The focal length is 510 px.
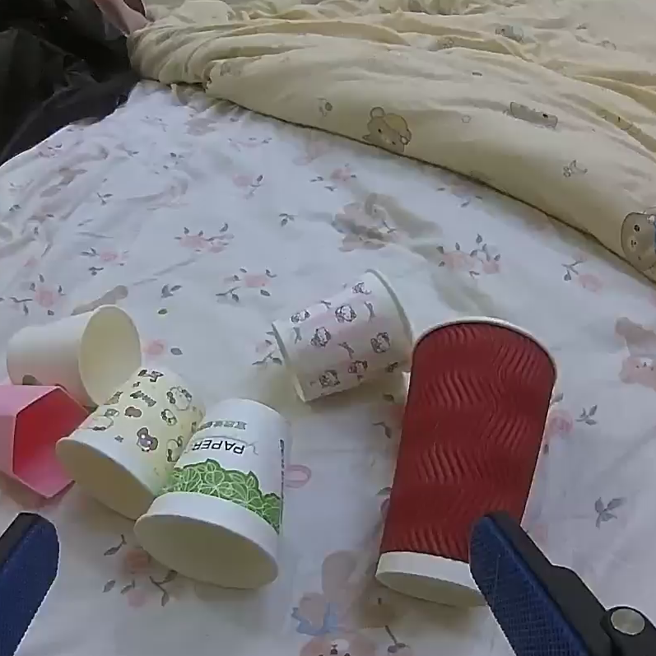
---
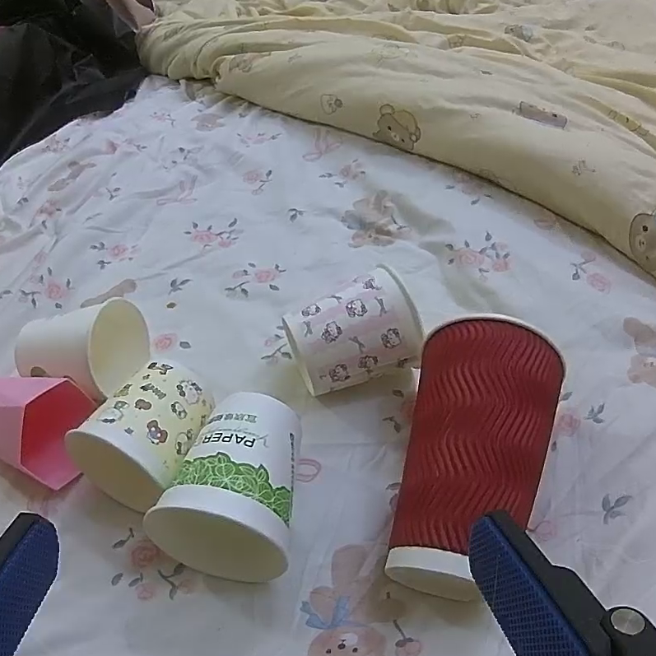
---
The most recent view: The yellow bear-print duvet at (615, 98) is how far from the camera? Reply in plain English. Somewhere near 0.420m.
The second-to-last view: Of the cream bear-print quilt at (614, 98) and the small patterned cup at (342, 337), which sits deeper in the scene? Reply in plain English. Farther: the cream bear-print quilt
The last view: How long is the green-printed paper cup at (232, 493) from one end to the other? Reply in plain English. 0.097m end to end.
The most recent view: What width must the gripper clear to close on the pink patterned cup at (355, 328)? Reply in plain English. About 0.075m, judging by the image.
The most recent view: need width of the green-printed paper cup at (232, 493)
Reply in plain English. 0.058m or so.
